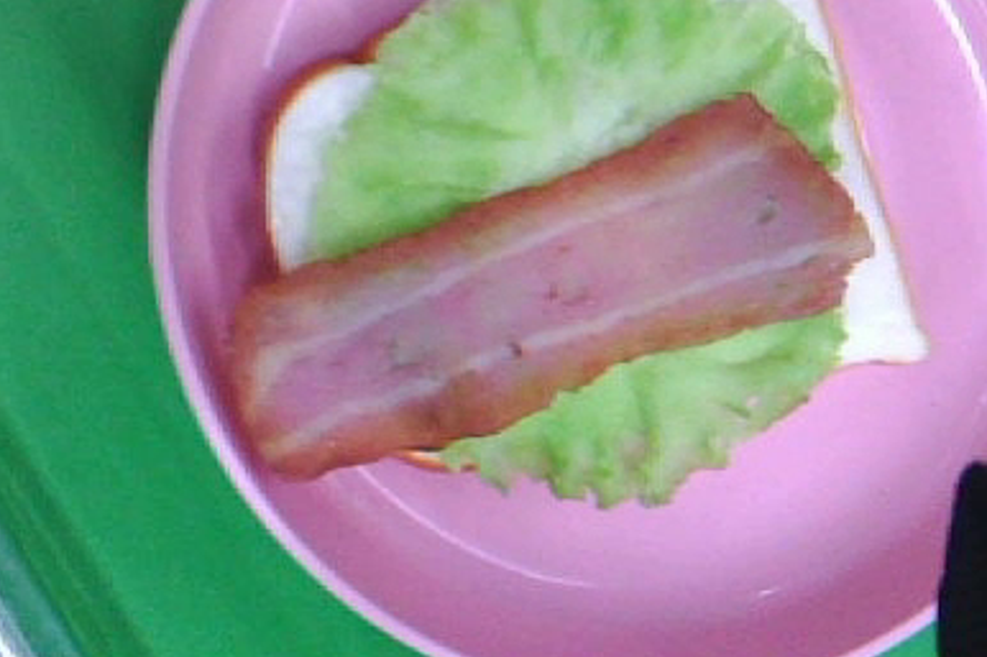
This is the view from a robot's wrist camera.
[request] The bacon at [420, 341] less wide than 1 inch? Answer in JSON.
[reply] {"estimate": false}
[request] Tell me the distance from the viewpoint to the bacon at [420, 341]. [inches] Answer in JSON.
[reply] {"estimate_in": 10.3}
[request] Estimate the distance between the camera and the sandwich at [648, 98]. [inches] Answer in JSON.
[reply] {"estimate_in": 10.5}
